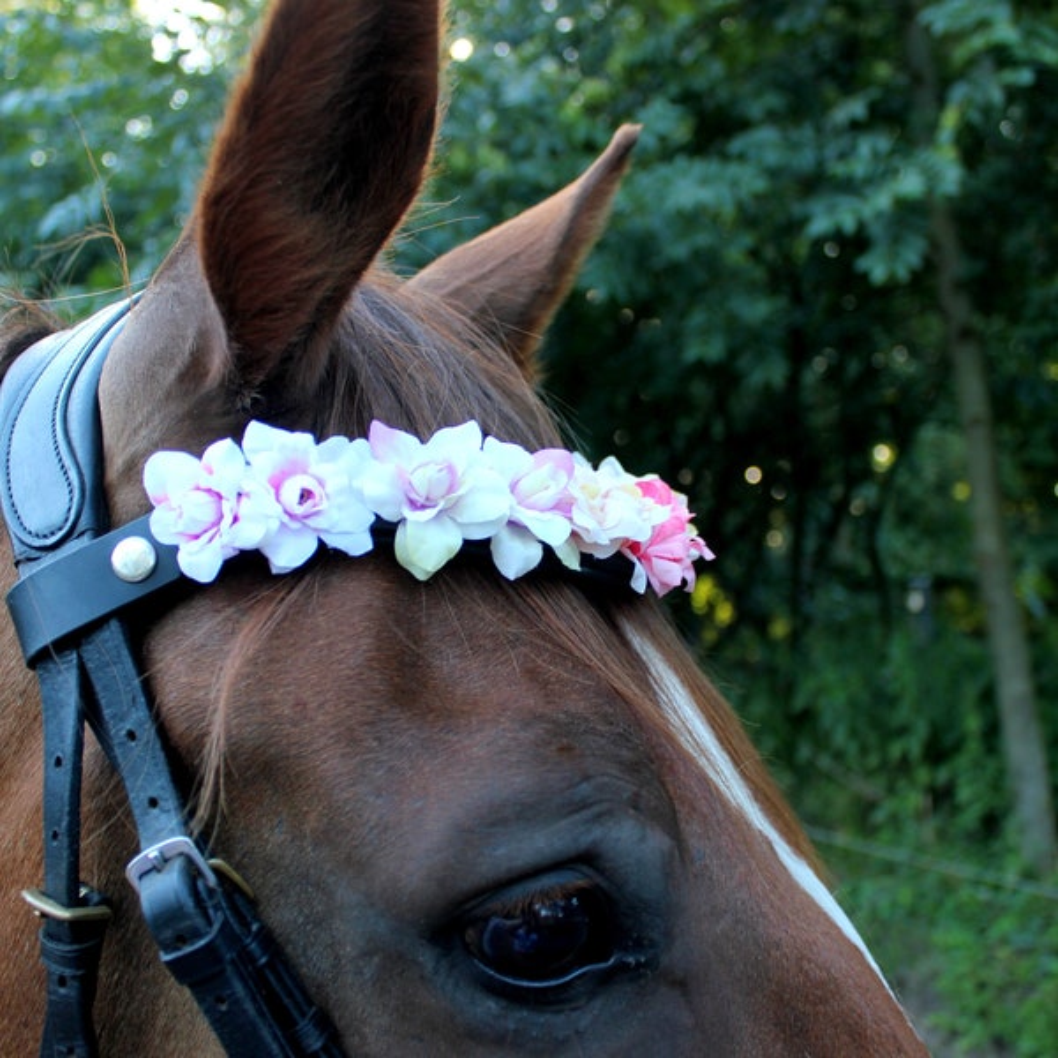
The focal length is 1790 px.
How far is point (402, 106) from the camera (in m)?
0.73
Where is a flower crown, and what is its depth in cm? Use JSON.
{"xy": [413, 501], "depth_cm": 76.1}
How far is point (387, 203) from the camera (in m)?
0.75
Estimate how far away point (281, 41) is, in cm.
70.1
